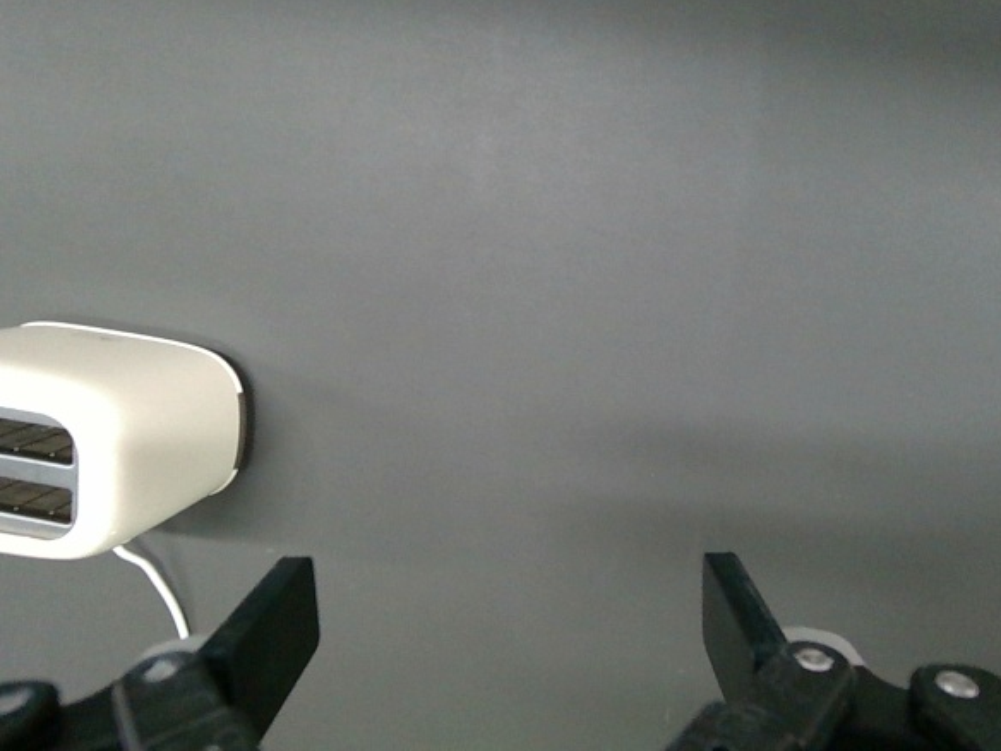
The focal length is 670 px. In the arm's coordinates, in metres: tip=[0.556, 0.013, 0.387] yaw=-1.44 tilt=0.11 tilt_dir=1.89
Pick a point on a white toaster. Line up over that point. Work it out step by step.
White toaster: at (103, 436)
Where the gripper would land: (592, 369)
Error right in the image ≈ -0.310 m
Error up in the image ≈ -0.020 m
Image right, in the arm's axes = (cos(yaw), sin(yaw)) = (cos(-1.44), sin(-1.44)) = (0.130, -0.991)
Image up, in the arm's axes = (-sin(yaw), cos(yaw)) = (0.991, 0.130)
Move = error right × image right + error up × image up = -0.310 × (0.130, -0.991) + (-0.020) × (0.991, 0.130) = (-0.060, 0.305) m
Target = tip + move = (0.556, 0.013) + (-0.060, 0.305) = (0.496, 0.318) m
Distance to move = √((-0.060)² + 0.305²) = 0.311 m
Lined up before moving (within 0.02 m)? 0.311 ≥ 0.02, so no
